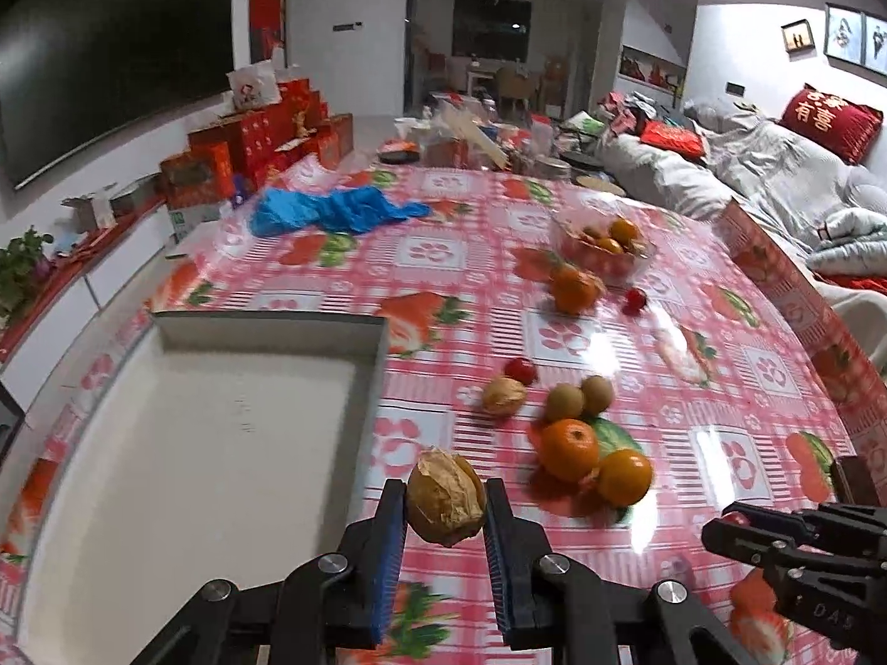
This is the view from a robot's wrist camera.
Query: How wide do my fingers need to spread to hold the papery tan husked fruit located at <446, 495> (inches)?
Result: 0.9 inches
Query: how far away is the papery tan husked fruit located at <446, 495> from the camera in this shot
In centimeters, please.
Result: 10.4 centimeters
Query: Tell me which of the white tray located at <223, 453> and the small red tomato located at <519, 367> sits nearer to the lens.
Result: the white tray
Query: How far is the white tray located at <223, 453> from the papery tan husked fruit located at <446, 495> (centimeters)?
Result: 18.2 centimeters
